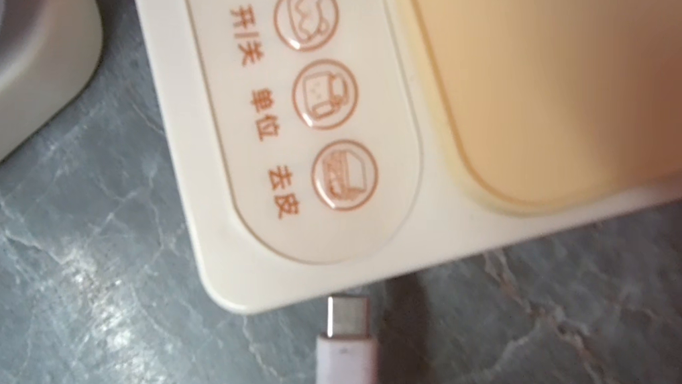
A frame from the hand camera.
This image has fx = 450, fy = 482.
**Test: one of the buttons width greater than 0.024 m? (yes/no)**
No

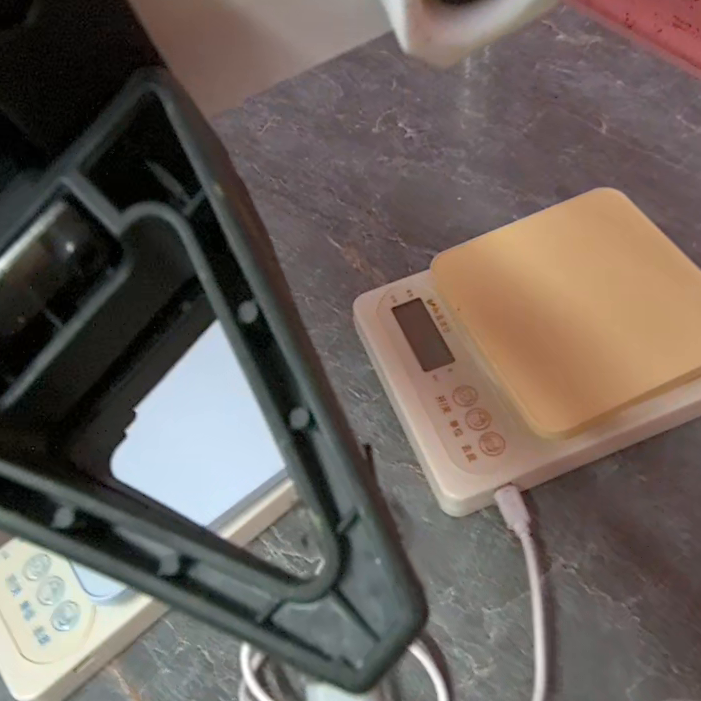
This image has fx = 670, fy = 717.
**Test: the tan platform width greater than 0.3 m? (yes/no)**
No

